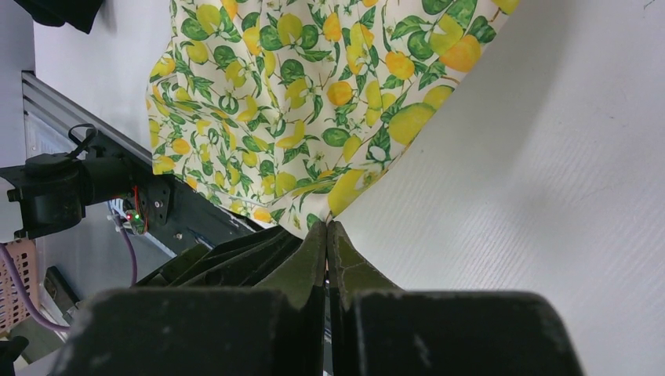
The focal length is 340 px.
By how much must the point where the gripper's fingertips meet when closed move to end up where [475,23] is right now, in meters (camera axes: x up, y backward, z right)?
(0.111, -0.042, 0.084)

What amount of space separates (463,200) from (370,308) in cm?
27.2

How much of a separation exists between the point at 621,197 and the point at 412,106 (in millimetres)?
181

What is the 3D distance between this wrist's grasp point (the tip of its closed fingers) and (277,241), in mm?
46

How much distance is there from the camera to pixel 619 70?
0.714ft

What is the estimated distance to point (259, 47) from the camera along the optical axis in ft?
0.90

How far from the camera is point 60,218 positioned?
1.302 ft

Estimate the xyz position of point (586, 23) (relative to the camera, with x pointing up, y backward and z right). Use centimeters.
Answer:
(10.8, -22.0, 16.7)

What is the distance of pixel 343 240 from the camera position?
0.379ft

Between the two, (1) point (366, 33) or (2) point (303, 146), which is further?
(2) point (303, 146)

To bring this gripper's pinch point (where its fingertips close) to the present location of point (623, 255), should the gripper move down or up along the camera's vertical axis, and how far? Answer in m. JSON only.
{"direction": "down", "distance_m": 0.031}

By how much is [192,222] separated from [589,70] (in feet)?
1.47

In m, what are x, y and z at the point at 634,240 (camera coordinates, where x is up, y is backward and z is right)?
(-0.036, -0.234, 0.212)

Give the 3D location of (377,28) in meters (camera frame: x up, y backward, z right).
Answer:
(0.112, -0.234, 0.033)

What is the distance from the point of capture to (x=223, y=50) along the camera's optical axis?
0.31 meters

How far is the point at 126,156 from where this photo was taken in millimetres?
483

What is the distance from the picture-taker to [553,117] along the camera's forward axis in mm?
240

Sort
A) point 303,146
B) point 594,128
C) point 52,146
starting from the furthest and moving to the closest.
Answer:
point 52,146 → point 303,146 → point 594,128

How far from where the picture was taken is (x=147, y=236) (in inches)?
20.37

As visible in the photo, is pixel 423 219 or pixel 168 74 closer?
pixel 423 219

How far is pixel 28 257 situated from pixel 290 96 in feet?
2.61

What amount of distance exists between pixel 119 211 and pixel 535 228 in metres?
0.57

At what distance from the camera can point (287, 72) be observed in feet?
0.89

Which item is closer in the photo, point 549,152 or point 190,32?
point 549,152

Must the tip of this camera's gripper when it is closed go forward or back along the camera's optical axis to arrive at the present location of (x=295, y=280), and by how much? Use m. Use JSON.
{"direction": "back", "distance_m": 0.067}

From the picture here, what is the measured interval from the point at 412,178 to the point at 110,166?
40.8 cm

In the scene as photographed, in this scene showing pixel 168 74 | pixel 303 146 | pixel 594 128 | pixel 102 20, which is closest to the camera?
pixel 594 128
